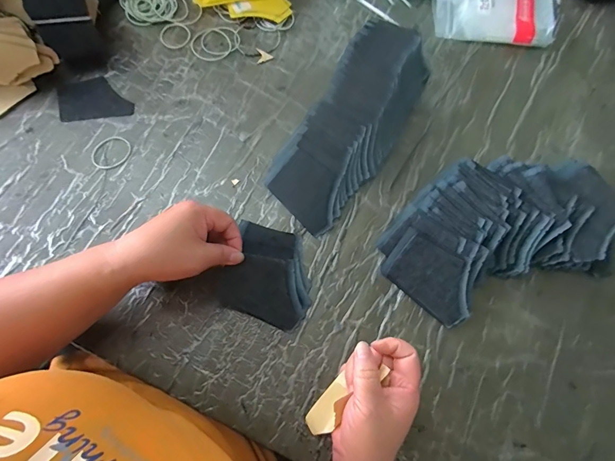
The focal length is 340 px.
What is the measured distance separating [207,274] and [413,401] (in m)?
0.25

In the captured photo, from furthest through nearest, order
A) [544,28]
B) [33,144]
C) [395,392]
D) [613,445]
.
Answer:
[544,28] → [33,144] → [613,445] → [395,392]

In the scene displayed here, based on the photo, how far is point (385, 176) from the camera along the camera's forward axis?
1.430ft

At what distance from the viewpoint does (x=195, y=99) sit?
0.45 meters

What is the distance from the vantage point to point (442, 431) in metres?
0.35

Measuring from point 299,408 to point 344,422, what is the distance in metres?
0.07

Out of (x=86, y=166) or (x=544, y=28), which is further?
(x=544, y=28)

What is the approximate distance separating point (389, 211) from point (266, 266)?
0.17 meters

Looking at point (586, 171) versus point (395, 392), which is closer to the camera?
point (395, 392)

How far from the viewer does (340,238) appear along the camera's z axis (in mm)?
411

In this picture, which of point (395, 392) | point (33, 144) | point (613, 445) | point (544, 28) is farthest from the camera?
point (544, 28)

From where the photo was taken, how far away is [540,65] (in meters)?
0.48

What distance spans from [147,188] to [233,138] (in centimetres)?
12.5

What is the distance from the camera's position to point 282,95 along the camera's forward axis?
1.521 ft

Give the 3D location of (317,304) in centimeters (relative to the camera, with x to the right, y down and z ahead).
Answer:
(1.1, 8.6, 38.8)

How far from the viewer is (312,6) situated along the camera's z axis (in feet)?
1.63

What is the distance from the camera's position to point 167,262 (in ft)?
1.00

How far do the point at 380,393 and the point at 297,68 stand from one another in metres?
0.42

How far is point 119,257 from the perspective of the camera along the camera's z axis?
0.960ft

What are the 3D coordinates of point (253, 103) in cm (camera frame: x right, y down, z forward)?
(-7.3, -17.2, 45.7)

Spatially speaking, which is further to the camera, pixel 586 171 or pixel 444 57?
pixel 444 57

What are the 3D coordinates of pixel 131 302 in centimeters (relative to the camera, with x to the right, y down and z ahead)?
(-19.6, 8.0, 37.5)

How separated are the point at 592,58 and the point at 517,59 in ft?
0.36
